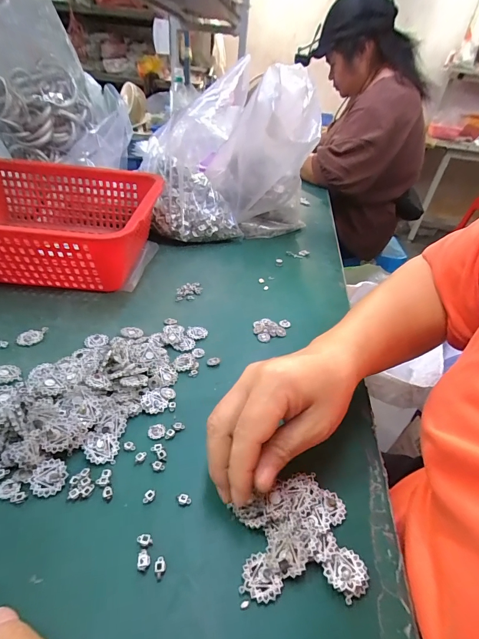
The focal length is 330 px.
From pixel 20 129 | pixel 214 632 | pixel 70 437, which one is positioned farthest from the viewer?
pixel 20 129

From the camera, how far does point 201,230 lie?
564mm

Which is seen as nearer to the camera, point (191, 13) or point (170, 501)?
point (170, 501)

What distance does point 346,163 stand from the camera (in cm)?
90.3

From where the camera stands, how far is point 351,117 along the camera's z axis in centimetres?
86.5

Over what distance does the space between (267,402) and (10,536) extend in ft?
0.58

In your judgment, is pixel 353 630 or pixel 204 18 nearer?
pixel 353 630

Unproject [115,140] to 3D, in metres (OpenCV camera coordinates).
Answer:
(-0.218, -0.314, 0.583)

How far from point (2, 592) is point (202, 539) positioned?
0.11m

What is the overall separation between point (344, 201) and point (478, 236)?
0.79 m

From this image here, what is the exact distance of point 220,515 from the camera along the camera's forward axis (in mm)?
226

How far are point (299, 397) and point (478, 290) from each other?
179 mm

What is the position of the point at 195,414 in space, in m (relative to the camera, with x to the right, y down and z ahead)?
(-0.038, 0.083, 0.290)

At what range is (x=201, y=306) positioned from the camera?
1.413 ft

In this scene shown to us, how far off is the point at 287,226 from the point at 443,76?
7.003 feet

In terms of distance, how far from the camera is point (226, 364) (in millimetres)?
343

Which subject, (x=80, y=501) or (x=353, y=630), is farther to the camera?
(x=80, y=501)

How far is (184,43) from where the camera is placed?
1.57 metres

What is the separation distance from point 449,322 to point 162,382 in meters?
0.27

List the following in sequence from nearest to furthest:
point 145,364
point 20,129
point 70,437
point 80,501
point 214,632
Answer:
point 214,632 < point 80,501 < point 70,437 < point 145,364 < point 20,129

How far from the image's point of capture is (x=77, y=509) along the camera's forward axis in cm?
21.9

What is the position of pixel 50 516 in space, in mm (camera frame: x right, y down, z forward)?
(-122, 127, 214)

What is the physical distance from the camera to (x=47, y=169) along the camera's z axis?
20.64 inches
